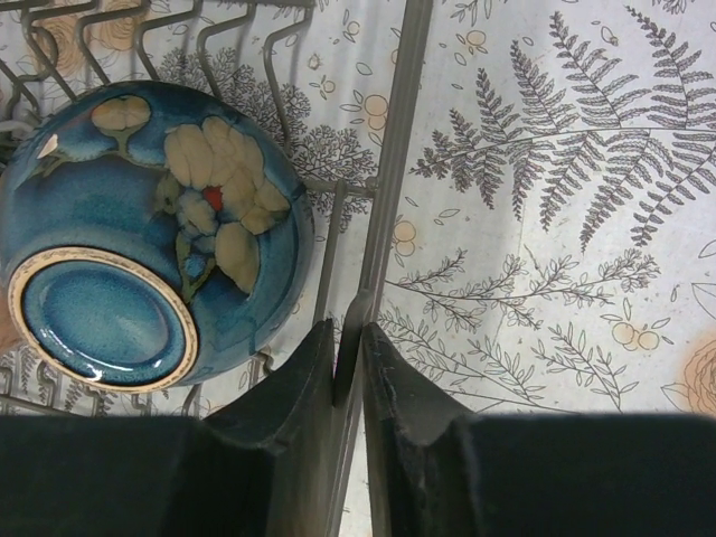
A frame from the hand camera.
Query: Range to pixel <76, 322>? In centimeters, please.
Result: 15.3
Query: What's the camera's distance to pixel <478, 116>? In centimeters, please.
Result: 21.7
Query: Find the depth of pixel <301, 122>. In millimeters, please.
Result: 233
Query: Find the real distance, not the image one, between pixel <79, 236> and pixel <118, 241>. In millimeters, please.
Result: 11
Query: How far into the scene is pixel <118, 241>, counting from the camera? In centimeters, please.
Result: 14.1
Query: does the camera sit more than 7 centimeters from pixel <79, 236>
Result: Yep.
